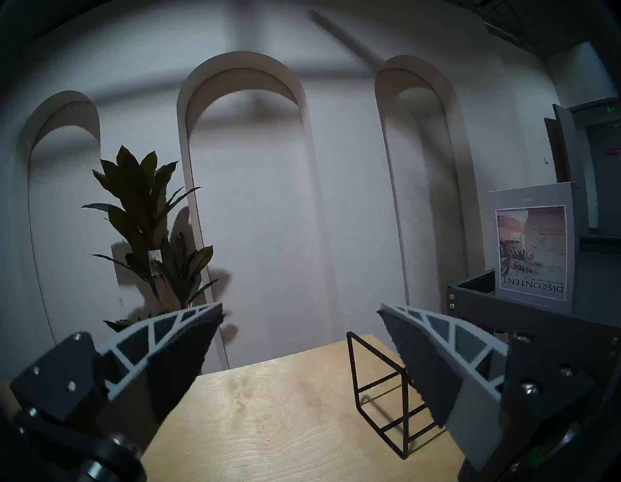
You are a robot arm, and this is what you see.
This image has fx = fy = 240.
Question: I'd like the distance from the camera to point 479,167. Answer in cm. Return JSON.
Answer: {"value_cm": 174}

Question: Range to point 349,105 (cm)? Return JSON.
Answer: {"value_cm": 150}

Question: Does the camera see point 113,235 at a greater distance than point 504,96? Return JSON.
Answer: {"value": false}

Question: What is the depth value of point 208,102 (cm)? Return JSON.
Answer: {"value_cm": 149}

